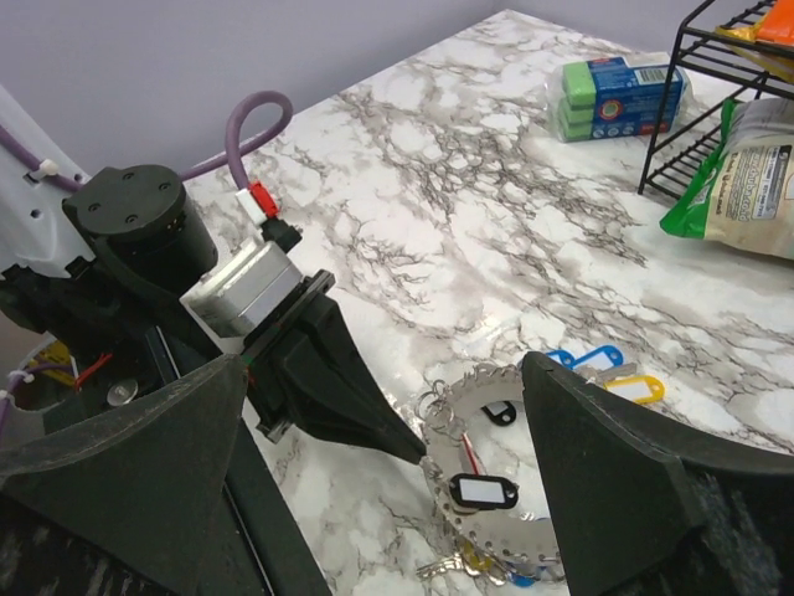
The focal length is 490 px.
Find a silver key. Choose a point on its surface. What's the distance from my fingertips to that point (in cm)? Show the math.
Where the fingertips would meet: at (380, 365), depth ≈ 14.9 cm
Silver key: at (450, 564), depth ≈ 32.6 cm
Forward = object depth − fingertip depth = 32.6 − 14.9 = 17.7 cm
Right of the fingertips ≈ 4.0 cm
Down from the fingertips ≈ 15.8 cm
Distance = √(forward² + right² + down²) = √(17.7² + 4.0² + 15.8²) = 24.1 cm
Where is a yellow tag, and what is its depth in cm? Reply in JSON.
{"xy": [643, 390], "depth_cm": 37.6}
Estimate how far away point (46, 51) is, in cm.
57.3
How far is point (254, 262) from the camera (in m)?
0.215
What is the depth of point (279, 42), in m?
0.714
